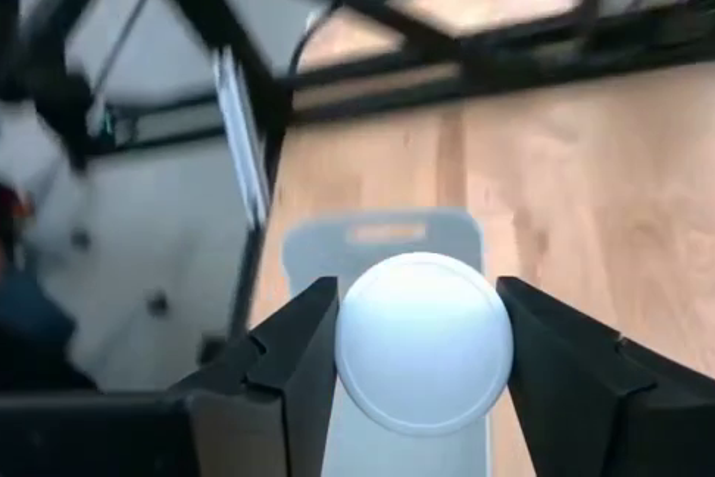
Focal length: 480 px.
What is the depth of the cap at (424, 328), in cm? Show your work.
Real size ≈ 3.5 cm
Endpoints: (424, 252), (424, 435)
Size in the image = 435 − 252 = 183 px
Distance = focal length × real size / size in the image = 480 × 3.5 / 183 = 9.2 cm
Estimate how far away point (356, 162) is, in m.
0.453
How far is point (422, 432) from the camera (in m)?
0.091
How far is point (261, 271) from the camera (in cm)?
42.0
